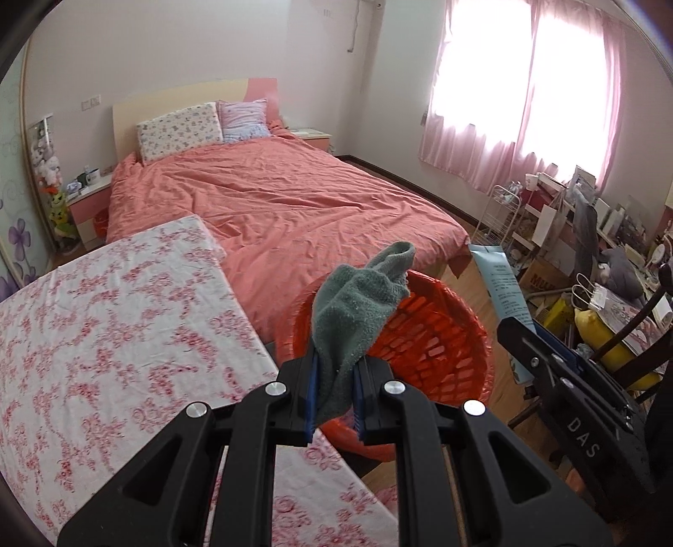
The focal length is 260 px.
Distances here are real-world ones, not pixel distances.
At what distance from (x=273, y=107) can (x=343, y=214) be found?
1.726 meters

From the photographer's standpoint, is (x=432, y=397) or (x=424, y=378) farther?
(x=424, y=378)

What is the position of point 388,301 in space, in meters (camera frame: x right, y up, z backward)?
(0.023, -0.012, -0.112)

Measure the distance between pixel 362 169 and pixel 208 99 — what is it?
192.4 cm

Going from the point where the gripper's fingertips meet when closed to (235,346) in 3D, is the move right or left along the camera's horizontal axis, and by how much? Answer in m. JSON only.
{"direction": "left", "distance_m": 0.106}

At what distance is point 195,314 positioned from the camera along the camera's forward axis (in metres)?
0.278

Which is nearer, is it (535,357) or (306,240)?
(535,357)

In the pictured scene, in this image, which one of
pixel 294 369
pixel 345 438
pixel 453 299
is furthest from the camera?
pixel 453 299

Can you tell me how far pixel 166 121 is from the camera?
1378 millimetres

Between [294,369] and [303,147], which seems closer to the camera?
[294,369]

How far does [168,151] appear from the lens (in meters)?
1.444

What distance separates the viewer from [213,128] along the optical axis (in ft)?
5.348

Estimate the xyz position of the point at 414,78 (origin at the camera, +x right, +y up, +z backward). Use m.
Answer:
(0.810, 2.011, -2.019)

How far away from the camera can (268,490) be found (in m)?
0.043

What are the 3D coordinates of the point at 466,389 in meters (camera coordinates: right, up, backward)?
(0.182, -0.159, -0.302)

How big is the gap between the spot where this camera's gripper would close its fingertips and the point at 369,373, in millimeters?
44

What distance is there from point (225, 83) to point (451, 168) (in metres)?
2.180

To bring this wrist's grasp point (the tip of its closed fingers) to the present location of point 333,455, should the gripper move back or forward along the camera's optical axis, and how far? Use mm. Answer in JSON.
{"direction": "forward", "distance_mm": 55}

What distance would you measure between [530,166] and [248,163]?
6.951 feet

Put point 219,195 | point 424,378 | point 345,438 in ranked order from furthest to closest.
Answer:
1. point 219,195
2. point 424,378
3. point 345,438

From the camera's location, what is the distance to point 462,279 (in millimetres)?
1590

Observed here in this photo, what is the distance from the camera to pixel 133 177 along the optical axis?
117.0cm

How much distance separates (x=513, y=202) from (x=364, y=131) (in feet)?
6.473

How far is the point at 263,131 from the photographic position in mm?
1890

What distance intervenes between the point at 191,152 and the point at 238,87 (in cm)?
77.7

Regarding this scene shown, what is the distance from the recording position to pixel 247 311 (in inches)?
23.58

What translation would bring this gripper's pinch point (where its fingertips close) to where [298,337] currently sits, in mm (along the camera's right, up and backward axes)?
(-43, -38, -166)
